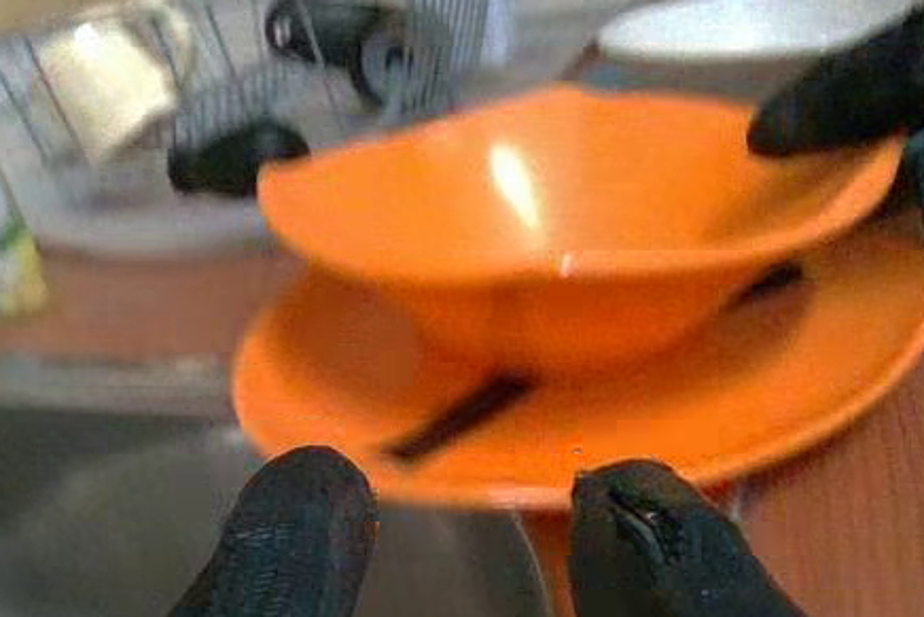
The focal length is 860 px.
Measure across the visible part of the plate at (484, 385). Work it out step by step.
Real span ~ 19.7 cm
Edge pixels: (236, 403), (919, 355)
Span in the image = sqrt((919 - 236)**2 + (403 - 355)**2) = 685 px
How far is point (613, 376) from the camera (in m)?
0.26
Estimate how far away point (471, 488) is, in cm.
21.1
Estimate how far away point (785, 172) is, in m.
0.28
